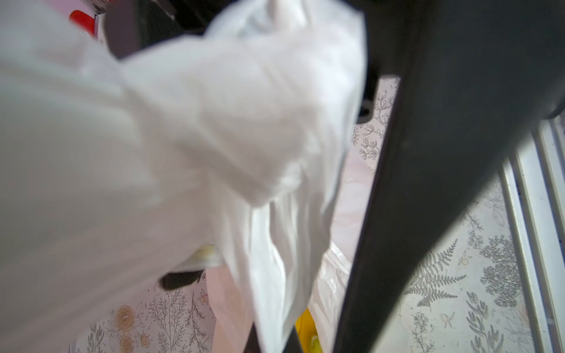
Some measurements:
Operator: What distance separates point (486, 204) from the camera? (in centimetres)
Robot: 26.3 centimetres.
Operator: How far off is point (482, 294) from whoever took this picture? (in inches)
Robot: 10.0 inches.
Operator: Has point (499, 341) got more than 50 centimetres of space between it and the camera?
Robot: No.
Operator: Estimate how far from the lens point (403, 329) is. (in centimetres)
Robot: 26.8 centimetres.
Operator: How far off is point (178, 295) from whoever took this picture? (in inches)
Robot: 13.4 inches.
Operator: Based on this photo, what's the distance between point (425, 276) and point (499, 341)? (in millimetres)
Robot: 101 millimetres.
